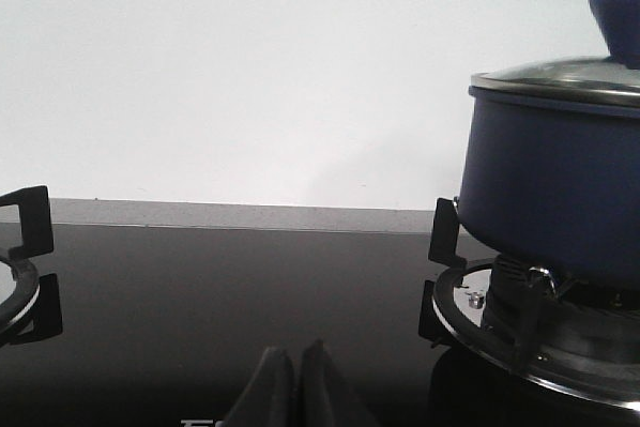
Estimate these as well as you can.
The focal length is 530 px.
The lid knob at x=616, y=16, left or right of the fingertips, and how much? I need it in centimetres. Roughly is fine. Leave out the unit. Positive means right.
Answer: +17
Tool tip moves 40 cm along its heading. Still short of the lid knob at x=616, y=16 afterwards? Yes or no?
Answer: No
